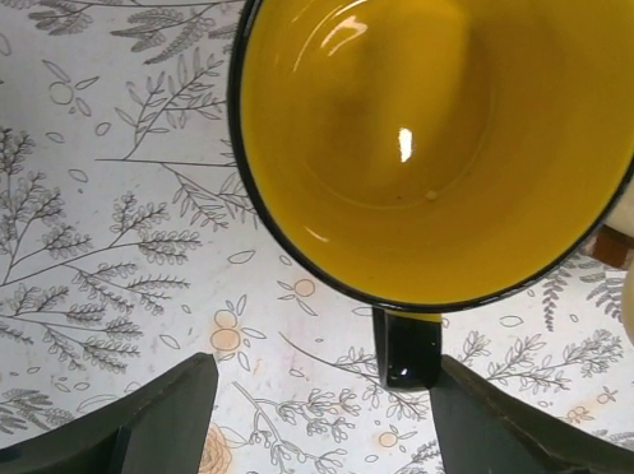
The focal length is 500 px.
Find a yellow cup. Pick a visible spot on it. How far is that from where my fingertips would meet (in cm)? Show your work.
Where the fingertips would meet: at (321, 364), depth: about 14.9 cm
Yellow cup: at (434, 142), depth: about 17.0 cm
Ahead = object depth - fingertip depth = 17.0 - 14.9 = 2.1 cm
Right of the fingertips: about 3.8 cm
Down from the fingertips: about -7.4 cm
Distance = sqrt(ahead^2 + right^2 + down^2) = sqrt(2.1^2 + 3.8^2 + (-7.4)^2) = 8.6 cm
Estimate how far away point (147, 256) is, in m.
0.202
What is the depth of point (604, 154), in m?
0.108
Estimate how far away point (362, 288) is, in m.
0.113
